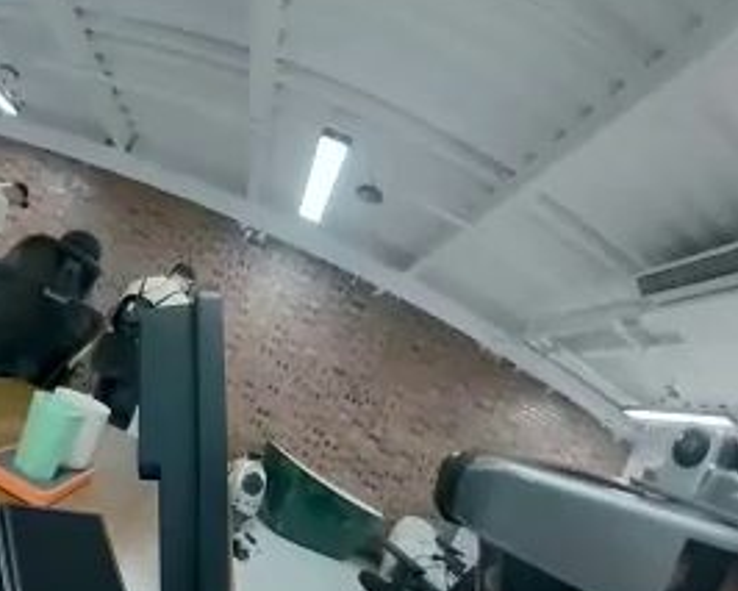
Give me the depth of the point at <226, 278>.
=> 3.743 meters
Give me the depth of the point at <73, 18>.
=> 2.229 meters
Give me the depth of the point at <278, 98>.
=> 2.842 meters
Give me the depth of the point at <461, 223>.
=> 3.186 meters
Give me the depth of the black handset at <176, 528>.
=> 0.083 meters
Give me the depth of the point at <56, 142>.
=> 3.509 meters
